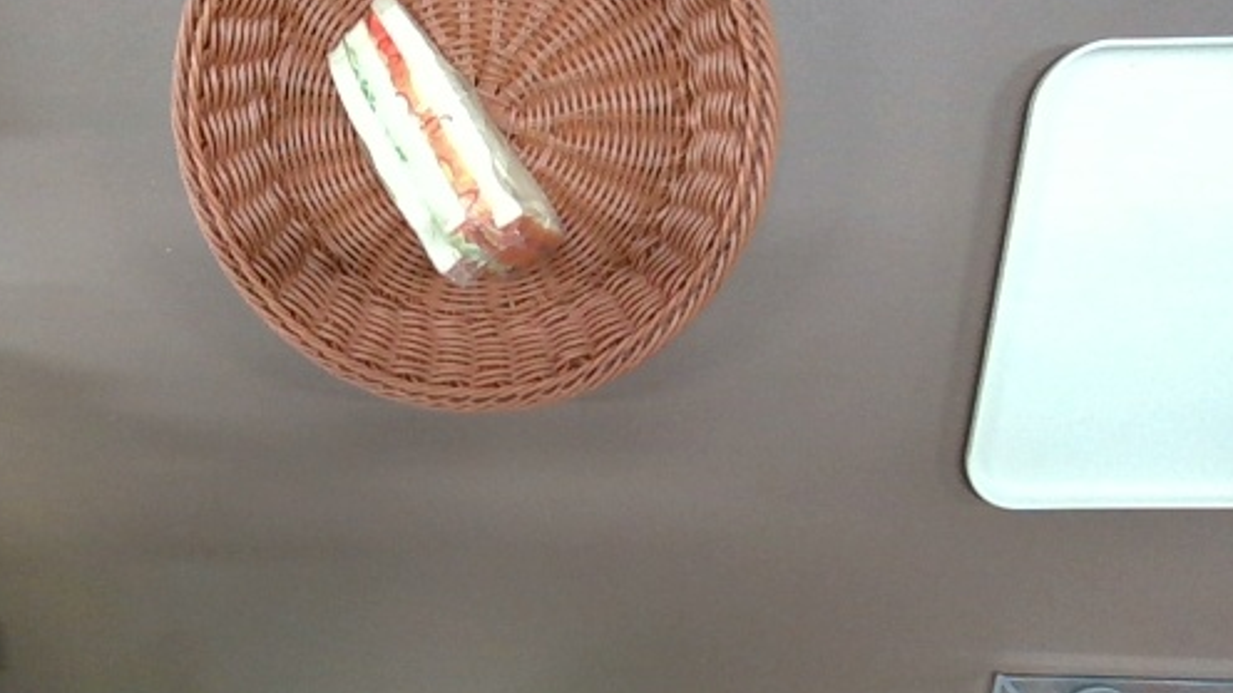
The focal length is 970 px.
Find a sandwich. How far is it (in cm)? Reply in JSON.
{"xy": [441, 150], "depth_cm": 42.7}
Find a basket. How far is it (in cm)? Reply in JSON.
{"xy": [254, 274], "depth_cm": 50.3}
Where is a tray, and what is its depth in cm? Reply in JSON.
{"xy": [1137, 299], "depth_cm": 53.9}
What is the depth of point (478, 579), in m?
0.625
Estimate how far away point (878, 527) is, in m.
0.600
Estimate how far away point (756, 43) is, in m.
0.448
